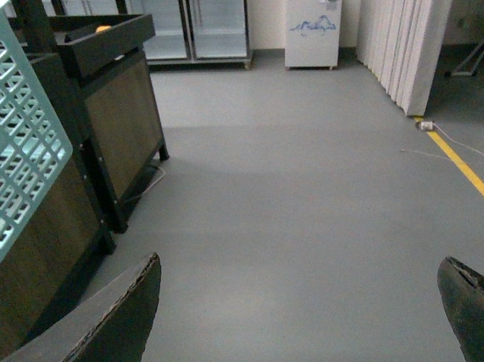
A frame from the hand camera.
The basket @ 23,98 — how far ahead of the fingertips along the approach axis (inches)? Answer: Still 12.6 inches.
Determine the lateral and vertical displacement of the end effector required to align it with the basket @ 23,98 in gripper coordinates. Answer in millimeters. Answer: The gripper should go 302 millimeters to the left and 33 millimeters down.
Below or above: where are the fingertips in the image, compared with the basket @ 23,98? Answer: In the image, the fingertips are below the basket @ 23,98.
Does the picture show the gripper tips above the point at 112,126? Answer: No.
